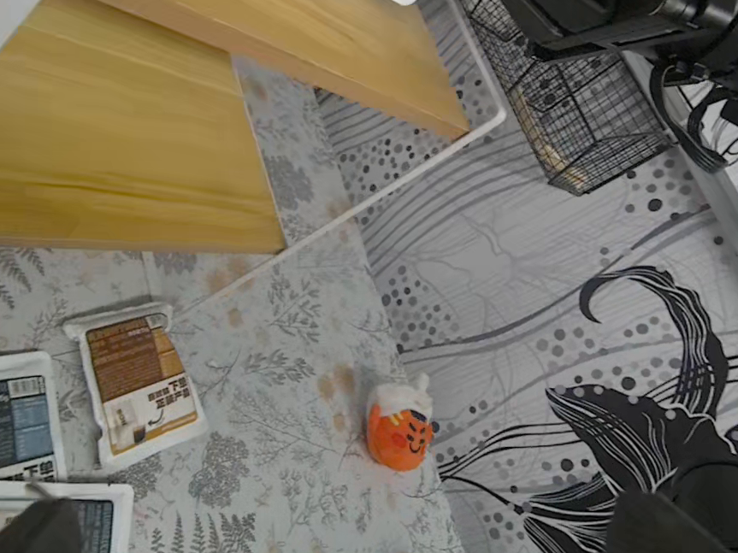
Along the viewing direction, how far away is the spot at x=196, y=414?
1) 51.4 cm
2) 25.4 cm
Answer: 1) 51.4 cm
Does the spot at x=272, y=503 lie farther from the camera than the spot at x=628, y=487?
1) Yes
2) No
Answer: 2) No
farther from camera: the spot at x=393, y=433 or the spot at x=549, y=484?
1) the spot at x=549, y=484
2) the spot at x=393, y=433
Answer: 1) the spot at x=549, y=484
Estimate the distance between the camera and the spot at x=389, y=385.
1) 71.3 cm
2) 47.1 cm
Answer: 1) 71.3 cm
